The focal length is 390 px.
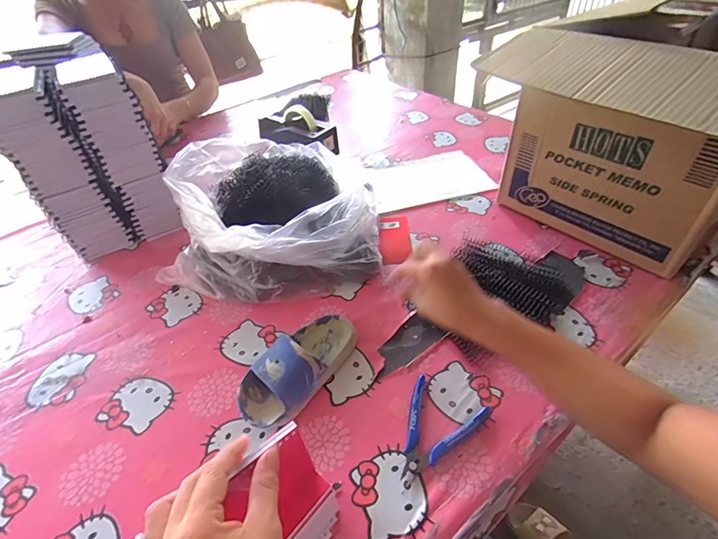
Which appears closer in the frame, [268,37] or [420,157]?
[420,157]

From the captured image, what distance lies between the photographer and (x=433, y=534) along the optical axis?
1.206ft

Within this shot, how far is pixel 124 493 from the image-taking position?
418 millimetres

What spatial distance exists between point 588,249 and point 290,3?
1833 mm

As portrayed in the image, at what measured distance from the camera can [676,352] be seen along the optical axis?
1.439m

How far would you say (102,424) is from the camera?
0.478 metres

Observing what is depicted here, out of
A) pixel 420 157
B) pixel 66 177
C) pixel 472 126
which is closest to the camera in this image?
pixel 66 177

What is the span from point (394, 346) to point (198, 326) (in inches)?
11.57

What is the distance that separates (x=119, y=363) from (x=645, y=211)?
0.774 meters

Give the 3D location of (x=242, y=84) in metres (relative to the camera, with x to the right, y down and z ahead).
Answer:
(-0.520, -0.824, 1.728)

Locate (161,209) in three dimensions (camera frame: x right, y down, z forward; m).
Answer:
(-0.370, -0.112, 0.726)

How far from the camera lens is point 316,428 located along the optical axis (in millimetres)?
456

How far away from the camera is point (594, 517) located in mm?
1099

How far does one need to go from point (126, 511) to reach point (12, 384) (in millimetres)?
279

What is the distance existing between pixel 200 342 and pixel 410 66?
213.3 cm

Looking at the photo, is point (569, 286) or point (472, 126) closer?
point (569, 286)

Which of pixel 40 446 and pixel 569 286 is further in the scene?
pixel 569 286

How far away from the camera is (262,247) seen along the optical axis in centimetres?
49.4

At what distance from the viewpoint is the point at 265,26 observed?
69.22 inches

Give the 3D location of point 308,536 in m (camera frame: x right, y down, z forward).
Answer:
(-0.049, 0.260, 0.377)

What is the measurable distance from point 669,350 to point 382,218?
4.504 ft

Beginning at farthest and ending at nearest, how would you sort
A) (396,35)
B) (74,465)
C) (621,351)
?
(396,35) > (621,351) > (74,465)

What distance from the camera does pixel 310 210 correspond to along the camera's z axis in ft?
1.819
